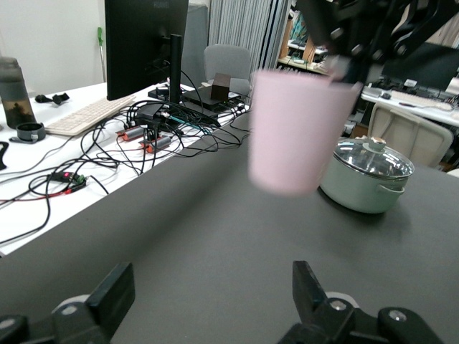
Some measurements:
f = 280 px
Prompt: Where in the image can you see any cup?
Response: x=301, y=132

